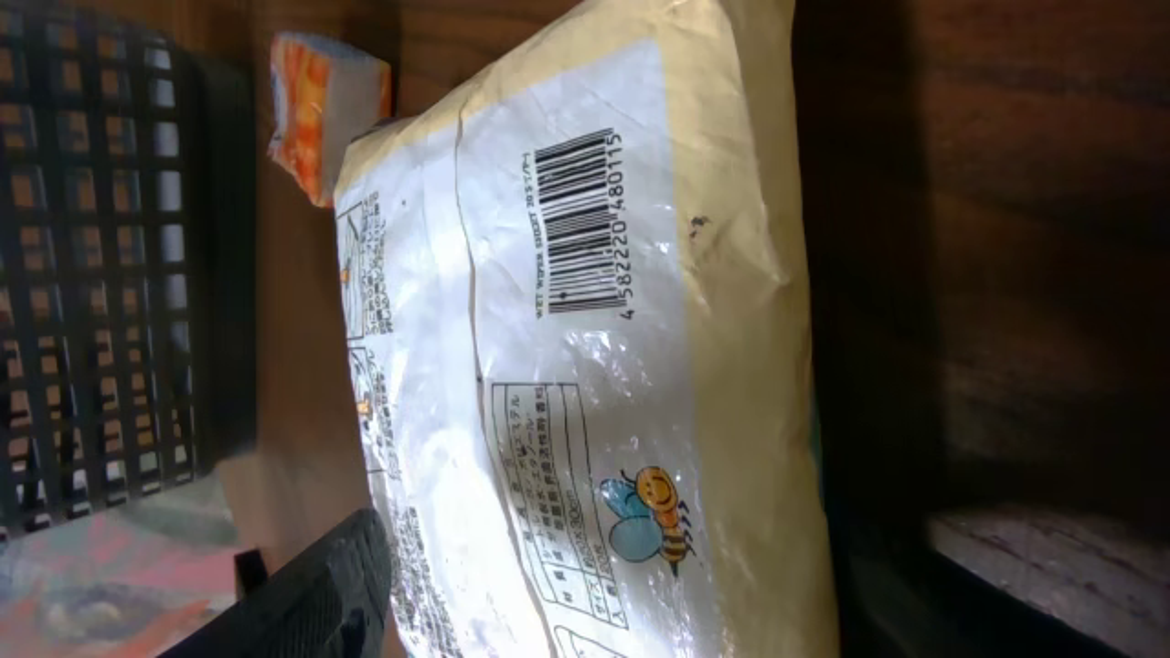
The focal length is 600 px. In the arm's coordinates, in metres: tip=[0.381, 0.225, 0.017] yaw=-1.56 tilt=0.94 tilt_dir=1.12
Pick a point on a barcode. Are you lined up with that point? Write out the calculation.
Barcode: pixel (578, 218)
Where the gripper would land if lowered vertically: (578, 544)
Offset right in the picture ≈ 0.004 m
Offset up in the picture ≈ 0.051 m
Picture right, in the arm's axes = (cos(yaw), sin(yaw)) = (cos(-1.56), sin(-1.56)) = (0.011, -1.000)
Picture up, in the arm's axes = (-sin(yaw), cos(yaw)) = (1.000, 0.011)
Move = offset right × picture right + offset up × picture up = 0.004 × (0.011, -1.000) + 0.051 × (1.000, 0.011) = (0.051, -0.003) m
Goal = tip + move = (0.381, 0.225) + (0.051, -0.003) = (0.432, 0.222) m
Distance to move = √(0.051² + (-0.003)²) = 0.051 m
Lined up (within 0.02 m)? 0.051 ≥ 0.02, so no
